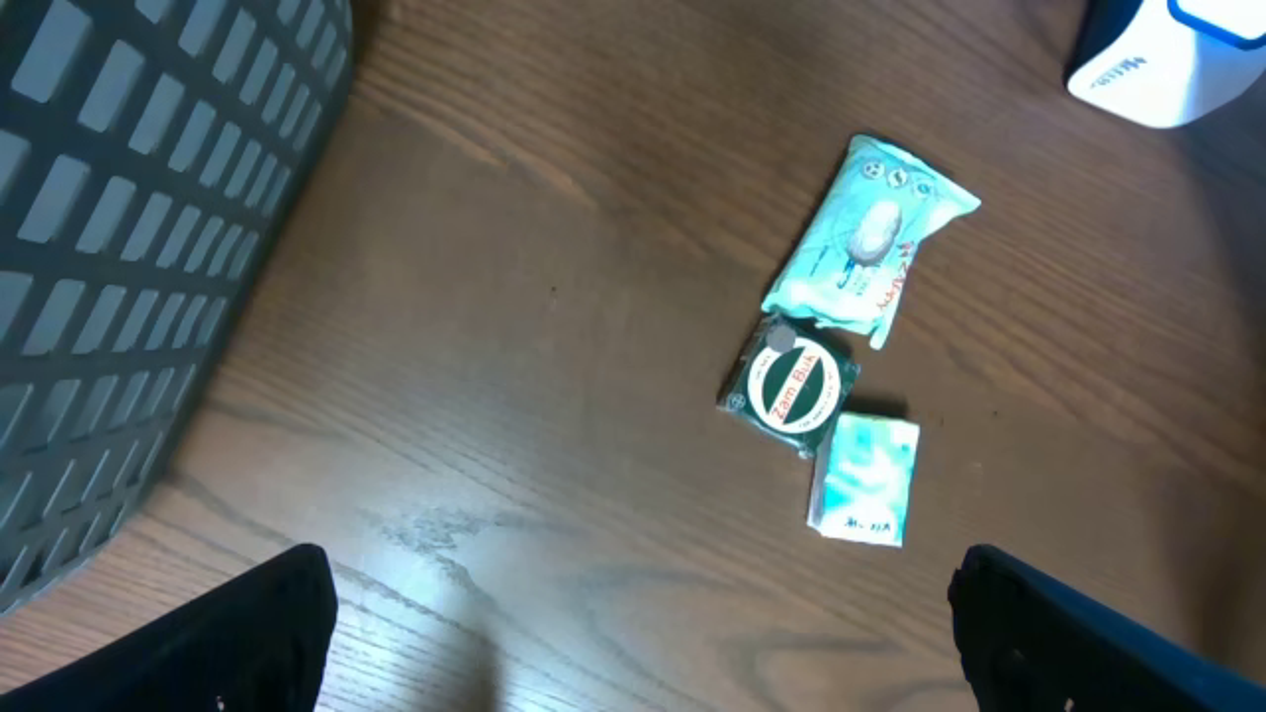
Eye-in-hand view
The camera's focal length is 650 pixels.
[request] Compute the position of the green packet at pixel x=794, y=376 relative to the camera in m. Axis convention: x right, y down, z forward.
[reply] (0.091, 0.011, 0.378)
